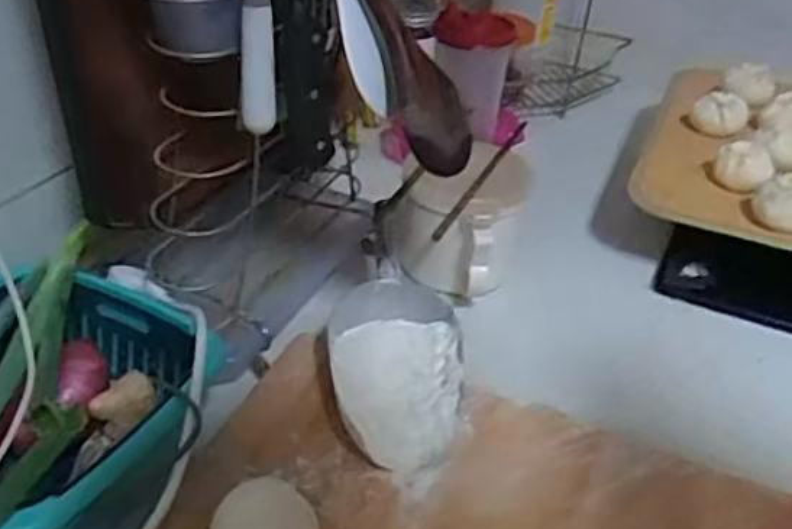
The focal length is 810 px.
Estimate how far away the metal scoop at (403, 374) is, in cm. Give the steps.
Edge pixels: (394, 277), (394, 470)
True span ≈ 14.3 cm
Span in pixels = 470 − 277 = 193 px
Depth = focal length × true span / span in pixels = 810 × 14.3 / 193 = 60.0 cm
